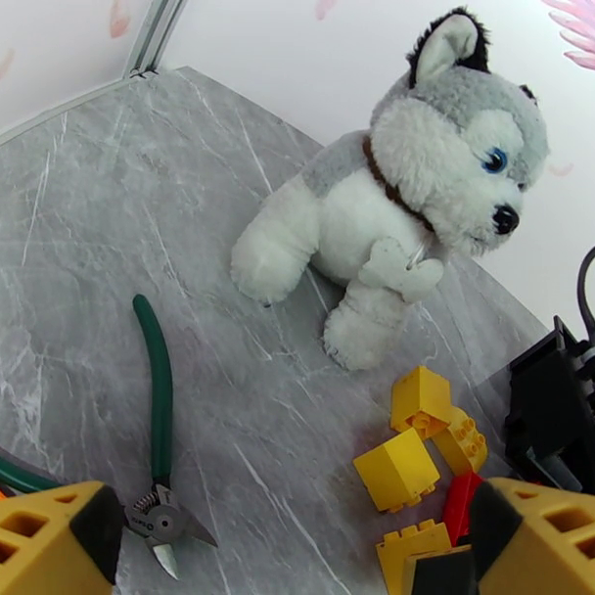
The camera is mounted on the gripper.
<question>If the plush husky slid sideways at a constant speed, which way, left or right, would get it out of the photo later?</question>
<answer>left</answer>
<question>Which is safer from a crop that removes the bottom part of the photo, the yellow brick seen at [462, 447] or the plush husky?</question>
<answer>the plush husky</answer>
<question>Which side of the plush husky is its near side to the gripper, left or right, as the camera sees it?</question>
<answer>left</answer>
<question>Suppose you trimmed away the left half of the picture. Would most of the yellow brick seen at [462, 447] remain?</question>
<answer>yes</answer>
